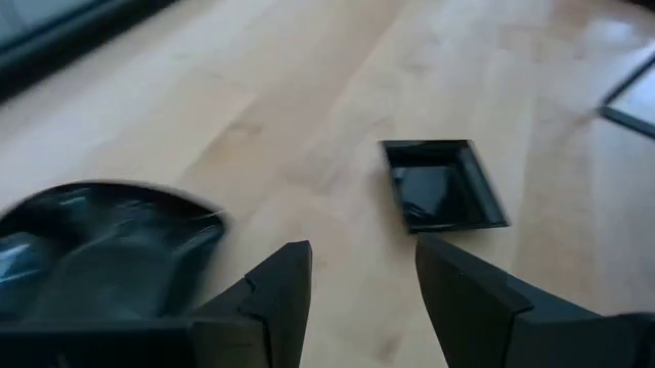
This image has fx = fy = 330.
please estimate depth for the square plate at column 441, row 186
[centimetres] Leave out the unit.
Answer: 19.9
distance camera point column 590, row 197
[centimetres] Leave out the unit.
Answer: 22.0
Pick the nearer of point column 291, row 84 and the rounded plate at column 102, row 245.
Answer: rounded plate at column 102, row 245
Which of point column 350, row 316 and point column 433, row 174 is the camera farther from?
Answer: point column 433, row 174
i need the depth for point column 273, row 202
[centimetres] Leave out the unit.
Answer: 18.2
